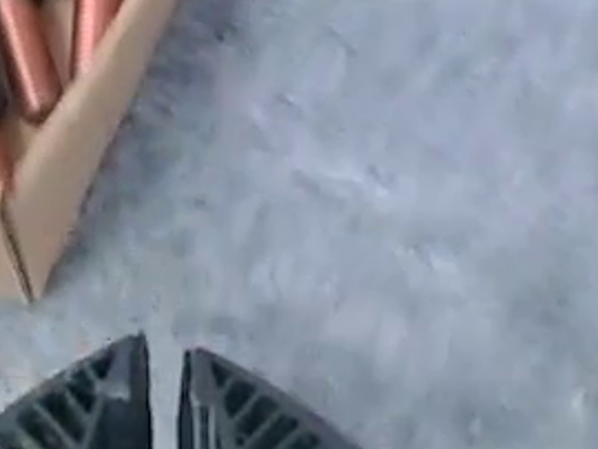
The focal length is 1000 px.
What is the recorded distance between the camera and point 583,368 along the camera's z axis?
0.196m

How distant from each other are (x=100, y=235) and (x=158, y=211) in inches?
0.50

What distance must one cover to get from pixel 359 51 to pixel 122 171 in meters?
0.059

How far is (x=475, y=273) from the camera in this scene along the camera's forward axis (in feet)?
0.661

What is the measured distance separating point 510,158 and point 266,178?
0.167ft

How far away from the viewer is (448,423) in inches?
7.41

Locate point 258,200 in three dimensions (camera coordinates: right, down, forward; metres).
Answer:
(-0.008, -0.005, 0.203)

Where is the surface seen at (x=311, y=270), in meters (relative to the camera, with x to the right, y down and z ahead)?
(0.002, 0.009, 0.198)

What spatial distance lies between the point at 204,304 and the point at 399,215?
0.144 ft

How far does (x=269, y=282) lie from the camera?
196 millimetres

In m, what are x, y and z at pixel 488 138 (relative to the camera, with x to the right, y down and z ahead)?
(0.039, -0.018, 0.215)

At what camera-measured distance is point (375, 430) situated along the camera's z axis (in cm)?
18.6

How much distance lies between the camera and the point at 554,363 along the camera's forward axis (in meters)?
0.195

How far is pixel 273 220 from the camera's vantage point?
202 mm

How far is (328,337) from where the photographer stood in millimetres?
193

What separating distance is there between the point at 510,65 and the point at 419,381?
2.98 inches

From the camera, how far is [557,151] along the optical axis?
0.706 ft

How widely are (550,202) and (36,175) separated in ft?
0.350
